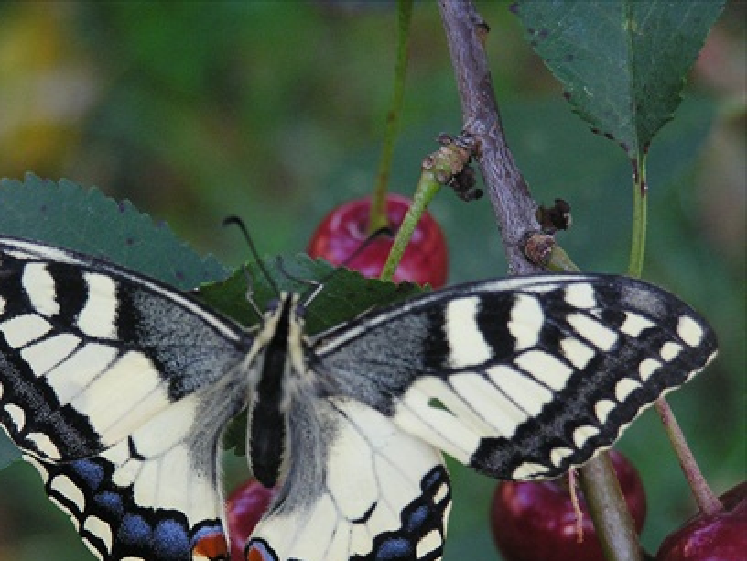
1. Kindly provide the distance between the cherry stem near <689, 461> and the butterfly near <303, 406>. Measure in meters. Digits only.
0.035
